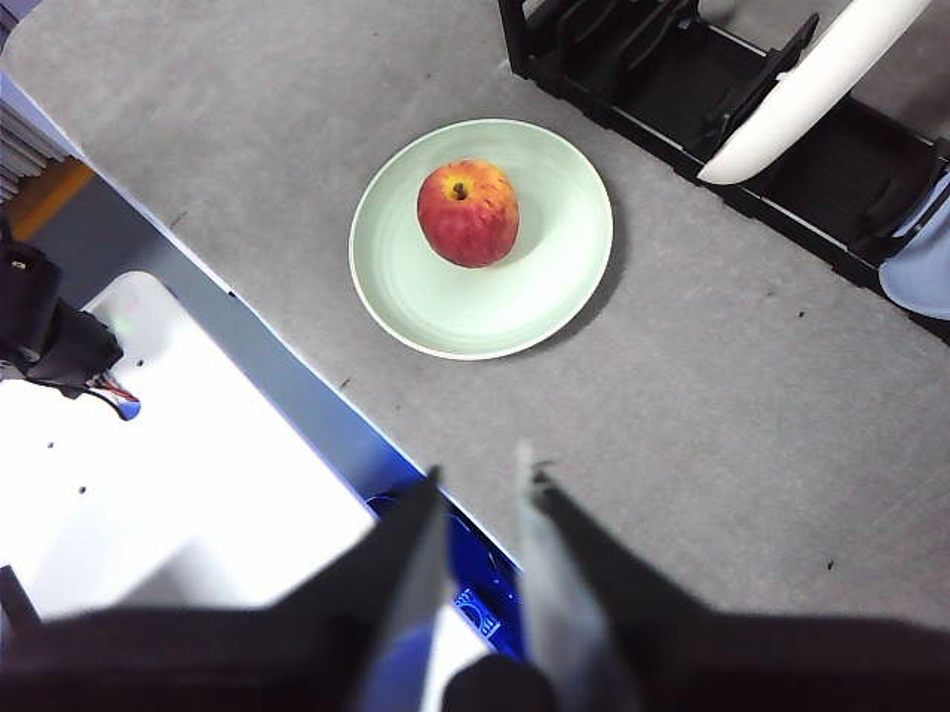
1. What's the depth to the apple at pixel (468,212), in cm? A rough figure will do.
approximately 45 cm
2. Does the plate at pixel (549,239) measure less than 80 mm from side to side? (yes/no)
no
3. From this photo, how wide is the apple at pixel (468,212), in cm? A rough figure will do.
approximately 7 cm
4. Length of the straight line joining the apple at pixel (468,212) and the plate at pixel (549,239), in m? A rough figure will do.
approximately 0.08 m
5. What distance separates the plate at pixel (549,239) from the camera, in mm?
approximately 502 mm
